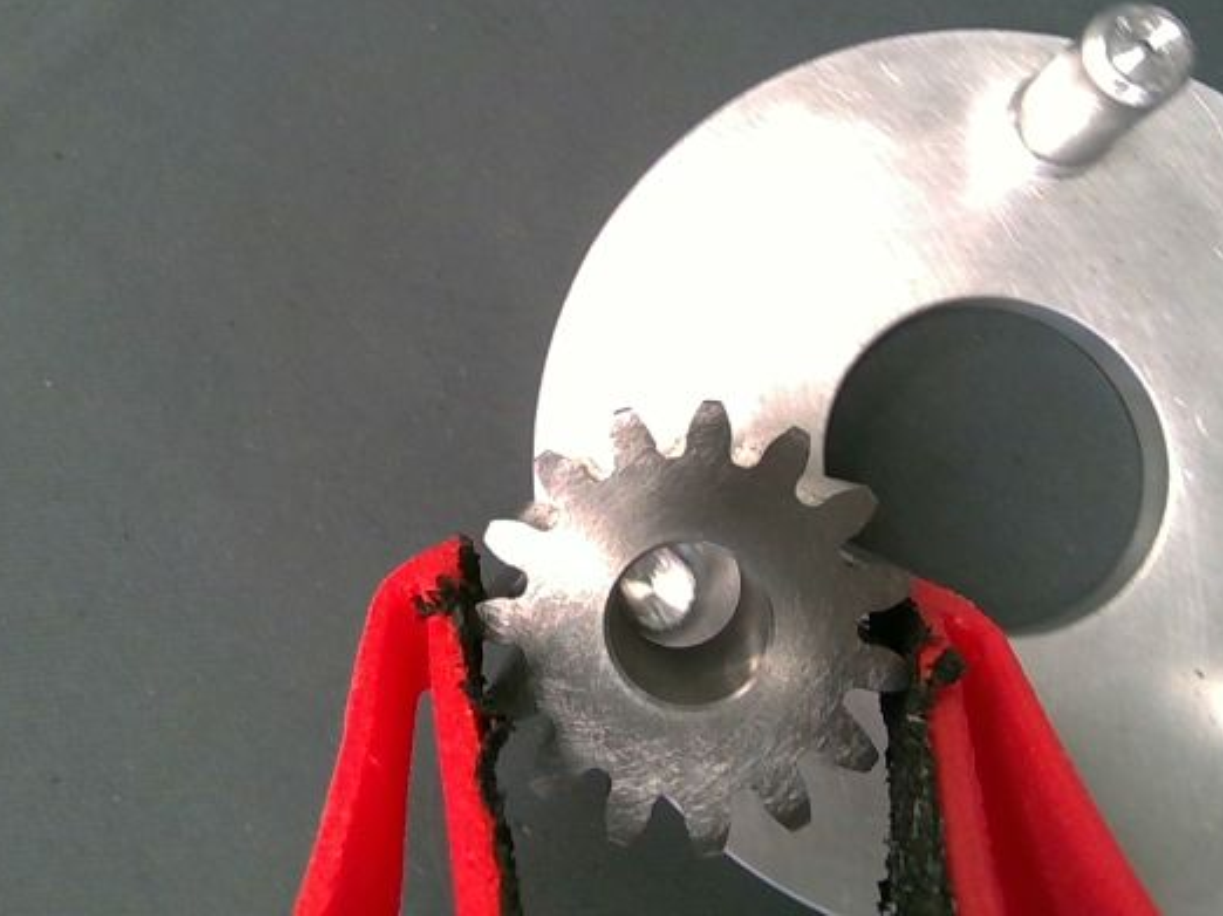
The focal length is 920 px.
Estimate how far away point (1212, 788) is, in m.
0.12
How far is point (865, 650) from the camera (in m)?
0.08
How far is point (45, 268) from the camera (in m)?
0.15
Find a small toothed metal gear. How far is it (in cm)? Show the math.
Position in the image: (699, 699)
Edge pixels: (547, 714), (859, 529)
Span in pixels = √((859 − 547)² + (714 − 529)²) = 363 px
Physical span ≈ 3.2 cm
Distance = focal length × physical span / span in pixels = 920 × 3.2 / 363 = 8.1 cm
